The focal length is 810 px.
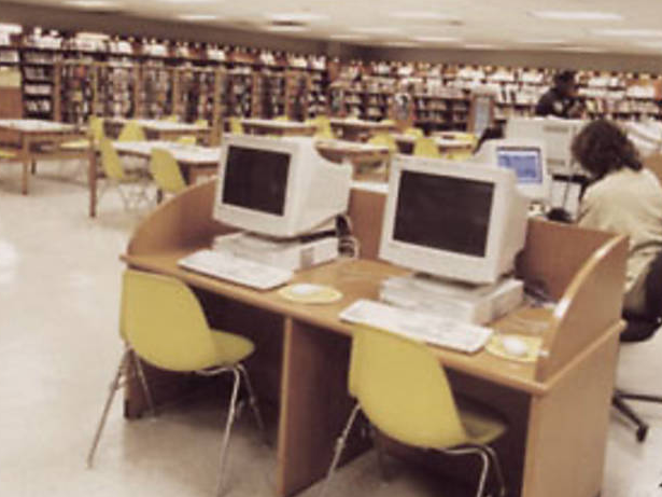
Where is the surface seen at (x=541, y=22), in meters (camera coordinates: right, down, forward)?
(3.08, -3.30, 11.96)

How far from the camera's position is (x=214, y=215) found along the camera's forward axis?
3.42 meters

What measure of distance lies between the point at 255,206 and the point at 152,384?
3.09ft

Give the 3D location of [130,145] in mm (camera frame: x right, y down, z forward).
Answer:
(-2040, -1053, 8225)

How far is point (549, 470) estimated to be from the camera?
2.39 m

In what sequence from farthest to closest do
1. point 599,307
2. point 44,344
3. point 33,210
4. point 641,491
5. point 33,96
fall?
1. point 33,96
2. point 33,210
3. point 44,344
4. point 641,491
5. point 599,307

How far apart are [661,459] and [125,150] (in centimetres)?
598

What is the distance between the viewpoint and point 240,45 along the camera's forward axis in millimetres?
18010

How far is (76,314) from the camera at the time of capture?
478 centimetres

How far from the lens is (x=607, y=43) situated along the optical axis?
1532 cm

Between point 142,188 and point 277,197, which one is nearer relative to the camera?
point 277,197

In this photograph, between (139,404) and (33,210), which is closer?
(139,404)

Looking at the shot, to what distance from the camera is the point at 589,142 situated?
3901mm

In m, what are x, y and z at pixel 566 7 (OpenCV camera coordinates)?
(2.85, -2.92, 9.92)

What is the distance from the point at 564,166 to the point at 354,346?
3.65 metres

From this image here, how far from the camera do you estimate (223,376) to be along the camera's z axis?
3.91m

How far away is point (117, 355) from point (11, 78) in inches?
372

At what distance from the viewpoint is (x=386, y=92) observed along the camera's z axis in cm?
1892

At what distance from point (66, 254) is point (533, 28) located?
932 cm

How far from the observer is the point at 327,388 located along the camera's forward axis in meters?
3.03

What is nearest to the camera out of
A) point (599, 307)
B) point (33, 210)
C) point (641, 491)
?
point (599, 307)

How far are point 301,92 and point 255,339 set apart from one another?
1366cm

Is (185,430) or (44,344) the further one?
(44,344)
